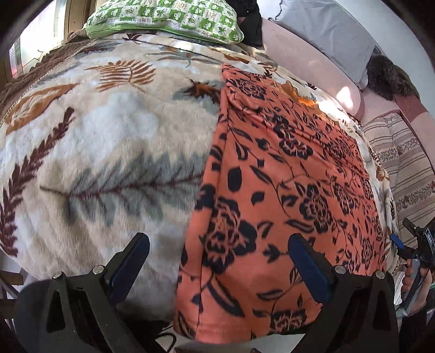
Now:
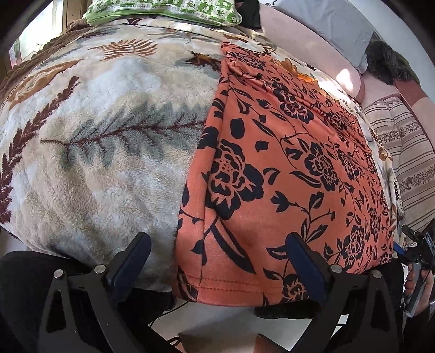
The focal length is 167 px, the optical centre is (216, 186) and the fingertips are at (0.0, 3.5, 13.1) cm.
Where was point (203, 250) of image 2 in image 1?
[200, 302]
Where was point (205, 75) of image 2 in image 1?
[204, 110]
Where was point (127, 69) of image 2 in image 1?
[123, 106]
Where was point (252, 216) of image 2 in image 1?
[245, 268]
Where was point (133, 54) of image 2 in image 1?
[129, 84]
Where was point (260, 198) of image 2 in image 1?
[253, 251]
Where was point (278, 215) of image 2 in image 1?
[269, 264]
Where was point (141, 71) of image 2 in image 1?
[137, 110]
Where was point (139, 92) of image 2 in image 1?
[135, 139]
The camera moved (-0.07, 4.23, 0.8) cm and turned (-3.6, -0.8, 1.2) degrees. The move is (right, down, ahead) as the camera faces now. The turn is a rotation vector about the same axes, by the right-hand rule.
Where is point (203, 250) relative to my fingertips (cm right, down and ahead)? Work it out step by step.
In image 1: (200, 302)
Lens distortion: too large to triangulate
Depth ≈ 10.9 cm
Right of the camera ≈ -0.9 cm
Down from the camera ≈ 4.4 cm
From the fingertips = (right, down, depth) − fingertips = (-0.9, 4.4, 10.9) − (0.0, 3.5, 13.1) = (-0.9, 0.9, -2.2) cm
Between the fingers? yes
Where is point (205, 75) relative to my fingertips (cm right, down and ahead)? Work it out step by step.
In image 1: (204, 110)
Lens distortion: too large to triangulate
Depth ≈ 20.2 cm
Right of the camera ≈ -1.7 cm
Down from the camera ≈ -16.2 cm
From the fingertips = (right, down, depth) − fingertips = (-1.7, -16.2, 20.2) − (0.0, 3.5, 13.1) = (-1.7, -19.7, 7.1) cm
Between the fingers? no
